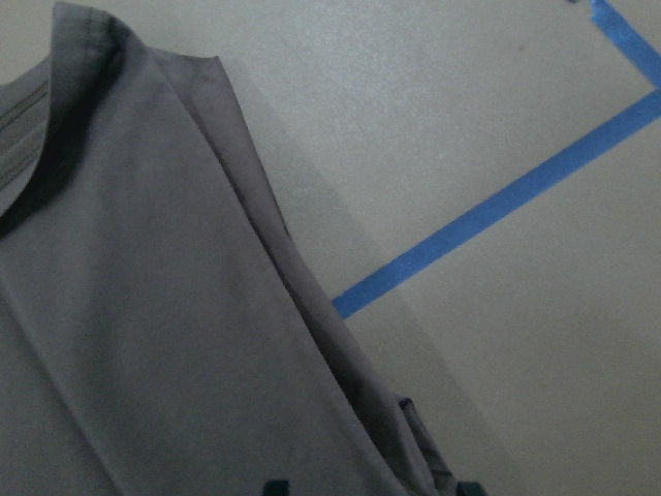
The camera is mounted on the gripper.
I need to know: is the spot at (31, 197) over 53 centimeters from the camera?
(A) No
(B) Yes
(A)
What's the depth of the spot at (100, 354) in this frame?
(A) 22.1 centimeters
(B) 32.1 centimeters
(A)
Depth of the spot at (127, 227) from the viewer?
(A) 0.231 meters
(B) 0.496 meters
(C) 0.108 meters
(A)
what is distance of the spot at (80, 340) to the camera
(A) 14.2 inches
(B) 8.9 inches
(B)
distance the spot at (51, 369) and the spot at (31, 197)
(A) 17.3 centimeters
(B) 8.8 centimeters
(B)
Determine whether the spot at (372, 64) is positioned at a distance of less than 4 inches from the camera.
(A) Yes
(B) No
(B)
